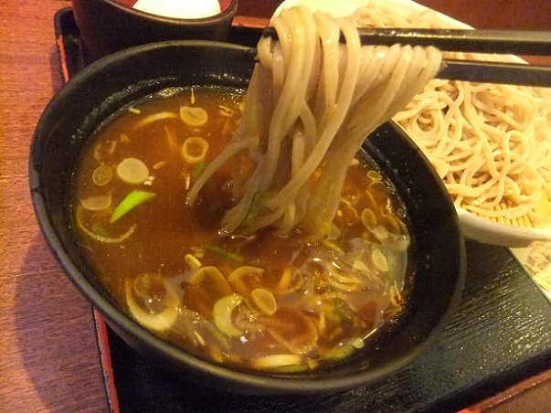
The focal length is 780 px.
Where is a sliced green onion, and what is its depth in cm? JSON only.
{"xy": [131, 203], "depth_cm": 25.5}
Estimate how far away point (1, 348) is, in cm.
24.1
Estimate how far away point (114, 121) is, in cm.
27.2
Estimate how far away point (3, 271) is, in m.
0.256
